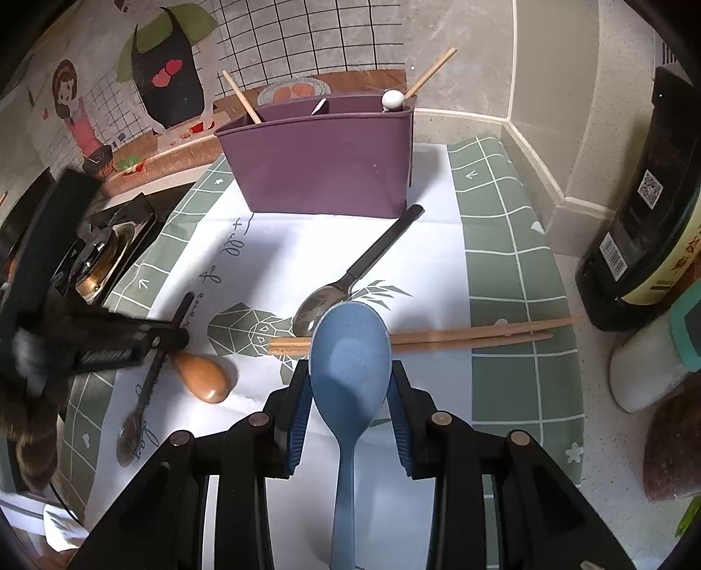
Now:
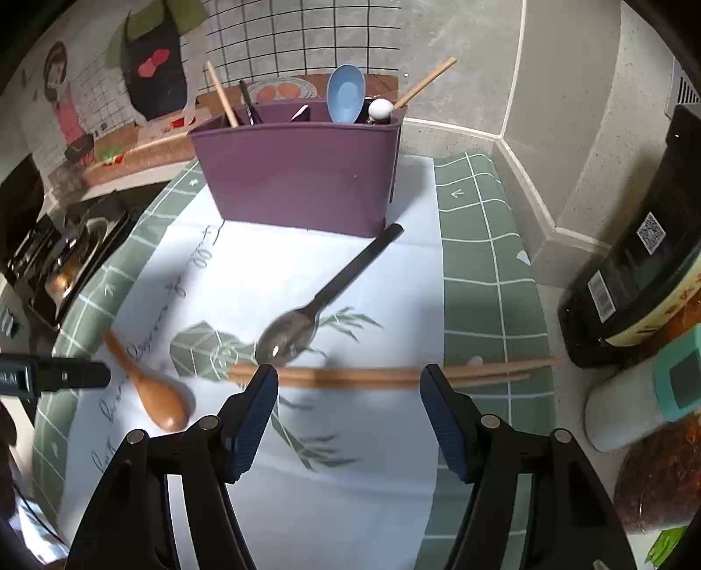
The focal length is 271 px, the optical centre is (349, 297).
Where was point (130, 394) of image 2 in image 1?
[169, 375]
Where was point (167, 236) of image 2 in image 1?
[198, 231]
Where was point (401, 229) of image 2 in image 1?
[422, 209]
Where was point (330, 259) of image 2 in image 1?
[358, 238]
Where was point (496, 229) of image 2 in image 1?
[510, 204]
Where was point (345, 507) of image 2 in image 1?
[384, 468]
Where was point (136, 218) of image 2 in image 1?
[164, 218]
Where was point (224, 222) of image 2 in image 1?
[253, 214]
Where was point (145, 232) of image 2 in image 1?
[175, 229]
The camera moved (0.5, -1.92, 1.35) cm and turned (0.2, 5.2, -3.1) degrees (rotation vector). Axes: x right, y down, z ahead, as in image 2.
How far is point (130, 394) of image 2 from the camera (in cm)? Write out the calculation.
Same point in image 1: (169, 375)
Lens distortion: too large to triangulate
Estimated depth ≈ 14.9 cm
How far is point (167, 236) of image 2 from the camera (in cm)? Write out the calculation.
Same point in image 1: (198, 231)
Lens distortion: too large to triangulate
Estimated depth ≈ 25.3 cm
